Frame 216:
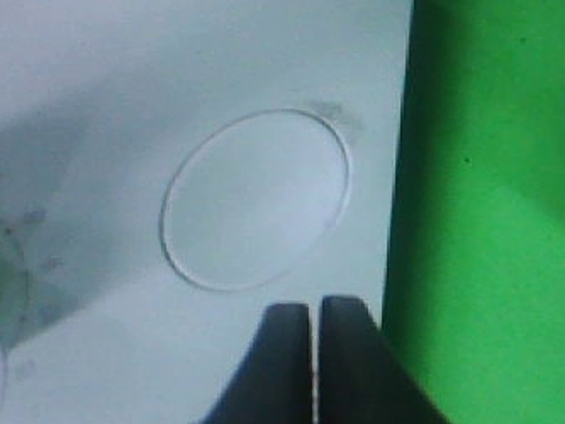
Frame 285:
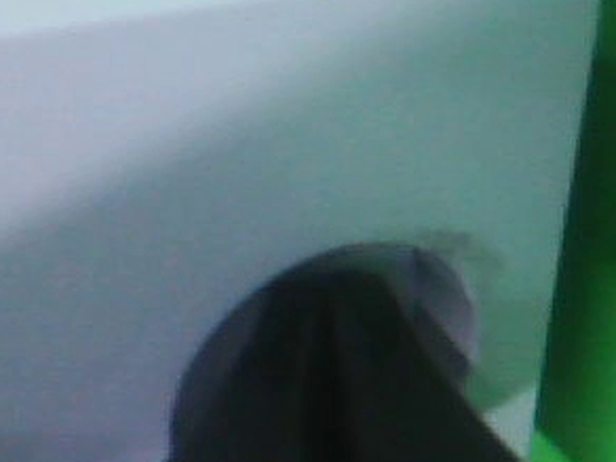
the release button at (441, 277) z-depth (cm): 11.2
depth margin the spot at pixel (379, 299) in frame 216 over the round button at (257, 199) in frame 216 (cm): 2.8
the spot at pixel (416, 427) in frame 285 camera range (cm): 8.8
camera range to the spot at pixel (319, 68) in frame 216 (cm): 13.2
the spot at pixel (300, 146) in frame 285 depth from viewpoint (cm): 9.5
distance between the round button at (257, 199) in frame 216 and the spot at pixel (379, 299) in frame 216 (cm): 4.1
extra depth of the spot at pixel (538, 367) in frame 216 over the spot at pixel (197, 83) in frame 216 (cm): 3.2
